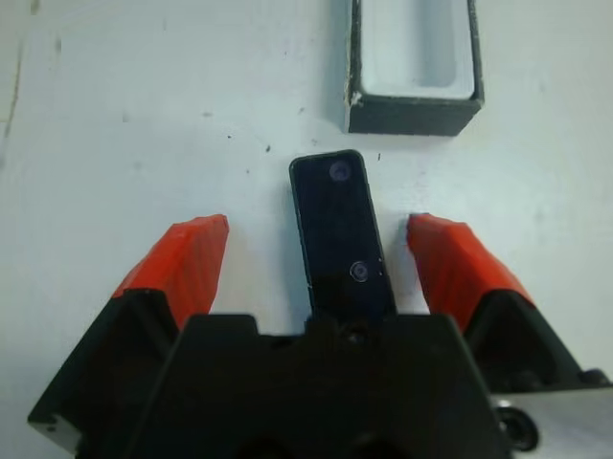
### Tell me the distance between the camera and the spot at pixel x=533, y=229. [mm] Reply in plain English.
It's 144 mm away.

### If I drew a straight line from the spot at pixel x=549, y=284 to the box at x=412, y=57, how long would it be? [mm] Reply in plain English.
approx 130 mm

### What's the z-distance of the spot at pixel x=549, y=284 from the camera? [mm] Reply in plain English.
Approximately 141 mm.

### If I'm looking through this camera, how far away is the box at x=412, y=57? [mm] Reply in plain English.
Estimated at 136 mm.

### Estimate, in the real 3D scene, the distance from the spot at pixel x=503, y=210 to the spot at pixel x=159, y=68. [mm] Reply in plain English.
My estimate is 187 mm.

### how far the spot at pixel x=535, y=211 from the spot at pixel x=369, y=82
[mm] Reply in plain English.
They're about 107 mm apart.

